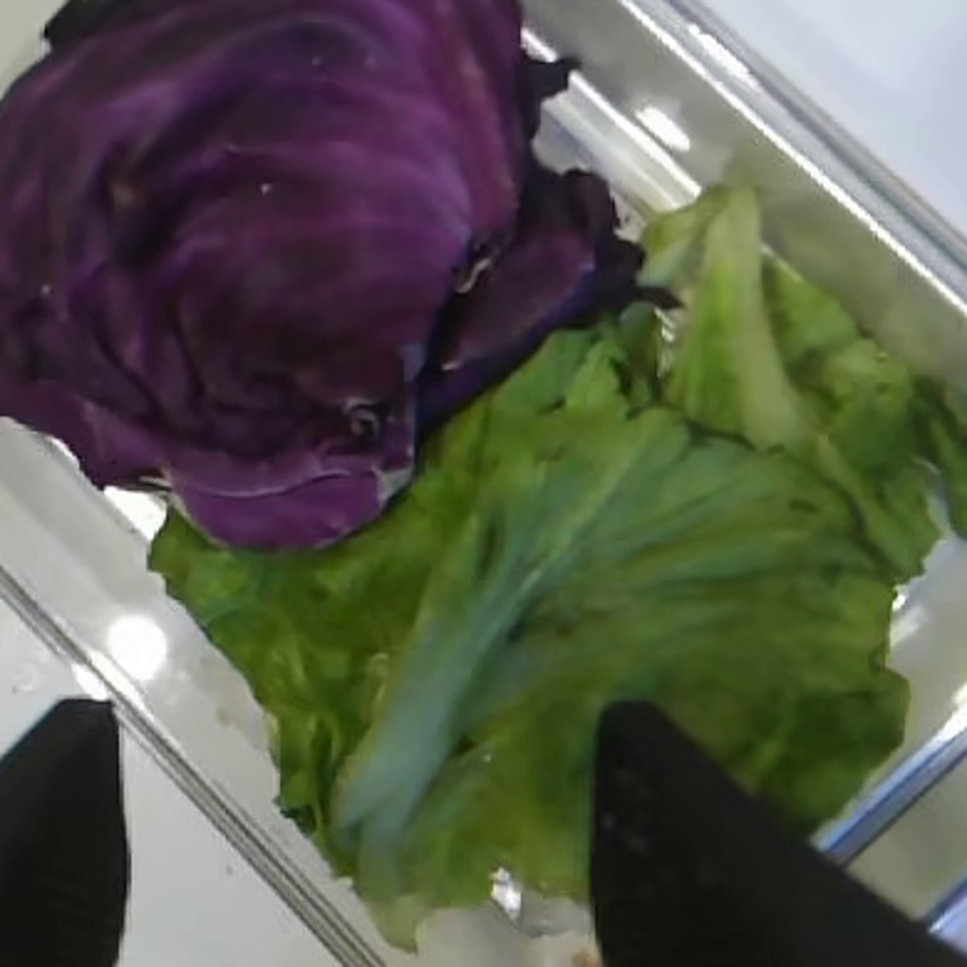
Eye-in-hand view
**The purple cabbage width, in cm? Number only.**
10.7

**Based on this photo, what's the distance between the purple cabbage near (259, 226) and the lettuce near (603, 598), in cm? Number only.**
8.1

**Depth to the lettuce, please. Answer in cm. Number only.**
19.4

